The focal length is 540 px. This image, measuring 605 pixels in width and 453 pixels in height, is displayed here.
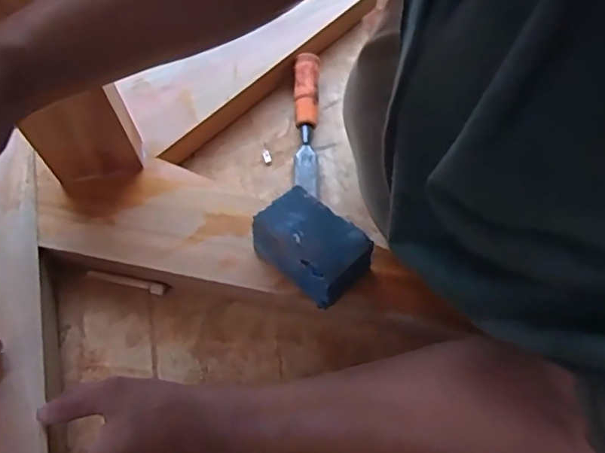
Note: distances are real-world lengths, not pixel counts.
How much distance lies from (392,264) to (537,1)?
0.963ft

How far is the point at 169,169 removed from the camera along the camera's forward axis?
19.78 inches

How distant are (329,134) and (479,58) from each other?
369mm

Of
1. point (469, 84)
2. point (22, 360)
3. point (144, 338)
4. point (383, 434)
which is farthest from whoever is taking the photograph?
point (144, 338)

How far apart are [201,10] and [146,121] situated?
216mm

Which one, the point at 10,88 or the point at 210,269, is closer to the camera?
the point at 10,88

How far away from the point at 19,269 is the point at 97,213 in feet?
0.26

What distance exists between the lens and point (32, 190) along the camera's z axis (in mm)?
494

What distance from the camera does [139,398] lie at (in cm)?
38.7

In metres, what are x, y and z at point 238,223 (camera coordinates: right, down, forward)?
(-0.056, -0.003, 0.477)

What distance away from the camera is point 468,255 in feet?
0.88

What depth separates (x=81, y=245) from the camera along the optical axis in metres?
0.46

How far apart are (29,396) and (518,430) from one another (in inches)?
13.46

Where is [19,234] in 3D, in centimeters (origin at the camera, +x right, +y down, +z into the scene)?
(-24.9, 0.7, 47.8)

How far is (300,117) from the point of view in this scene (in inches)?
21.83

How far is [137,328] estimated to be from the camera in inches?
18.42

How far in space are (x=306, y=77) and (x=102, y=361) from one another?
34.0cm

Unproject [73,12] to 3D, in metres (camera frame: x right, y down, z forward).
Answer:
(-0.124, -0.116, 0.294)

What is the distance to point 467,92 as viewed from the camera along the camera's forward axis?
0.21 metres

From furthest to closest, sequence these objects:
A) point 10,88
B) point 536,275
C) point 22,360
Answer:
point 22,360
point 10,88
point 536,275

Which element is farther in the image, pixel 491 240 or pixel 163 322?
pixel 163 322

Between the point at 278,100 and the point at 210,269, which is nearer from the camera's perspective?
the point at 210,269

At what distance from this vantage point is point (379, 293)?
0.44m
